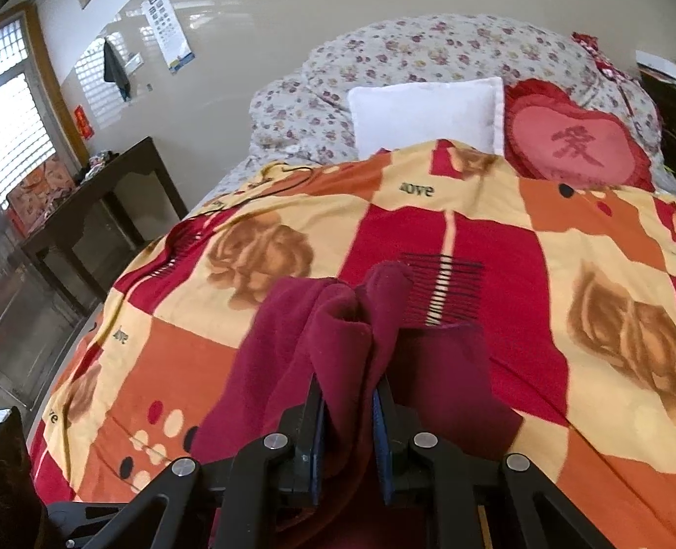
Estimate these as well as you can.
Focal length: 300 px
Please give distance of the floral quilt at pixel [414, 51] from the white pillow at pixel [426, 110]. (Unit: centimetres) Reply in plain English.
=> Somewhere around 21.0 centimetres.
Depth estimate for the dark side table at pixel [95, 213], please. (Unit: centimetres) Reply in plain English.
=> That's 186.1 centimetres.
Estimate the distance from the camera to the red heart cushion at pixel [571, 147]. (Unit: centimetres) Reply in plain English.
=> Around 50.0 centimetres.
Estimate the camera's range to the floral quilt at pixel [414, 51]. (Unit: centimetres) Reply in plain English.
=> The camera is 64.7 centimetres from the floral quilt at pixel [414, 51].
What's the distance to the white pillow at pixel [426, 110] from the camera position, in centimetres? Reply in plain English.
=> About 64.7 centimetres from the camera.
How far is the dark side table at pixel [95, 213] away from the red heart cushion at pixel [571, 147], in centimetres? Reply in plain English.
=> 286.0 centimetres or so.
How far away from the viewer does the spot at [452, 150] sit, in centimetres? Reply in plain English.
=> Roughly 47.1 centimetres.
